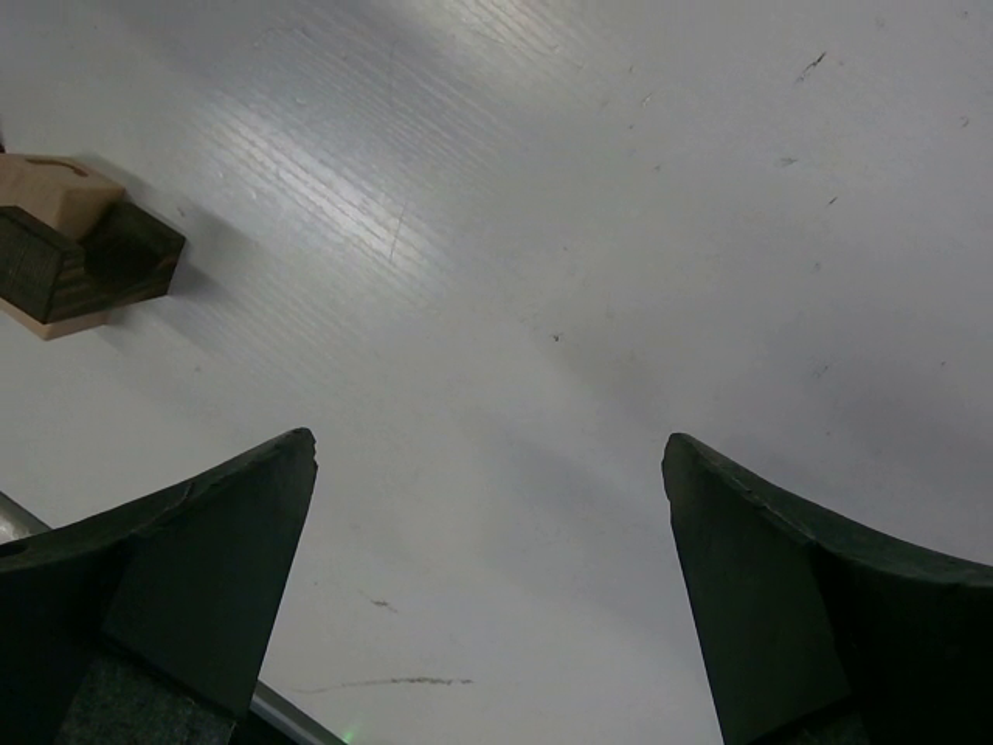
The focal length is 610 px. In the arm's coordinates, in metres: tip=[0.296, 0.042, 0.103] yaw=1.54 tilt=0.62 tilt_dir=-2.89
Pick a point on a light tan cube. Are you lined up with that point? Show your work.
Light tan cube: pixel (59, 190)
Spot straight below the gripper: (544, 351)
Error right in the picture ≈ -0.181 m
Error up in the picture ≈ 0.060 m
Picture right, in the arm's axes = (cos(yaw), sin(yaw)) = (cos(1.54), sin(1.54)) = (0.031, 1.000)
Picture up, in the arm's axes = (-sin(yaw), cos(yaw)) = (-1.000, 0.031)
Move = error right * picture right + error up * picture up = -0.181 * (0.031, 1.000) + 0.060 * (-1.000, 0.031) = (-0.066, -0.179) m
Goal = tip + move = (0.296, 0.042) + (-0.066, -0.179) = (0.230, -0.137) m
Length of the move = sqrt((-0.066)^2 + (-0.179)^2) = 0.191 m
Lined up (within 0.02 m)? 0.191 >= 0.02, so no
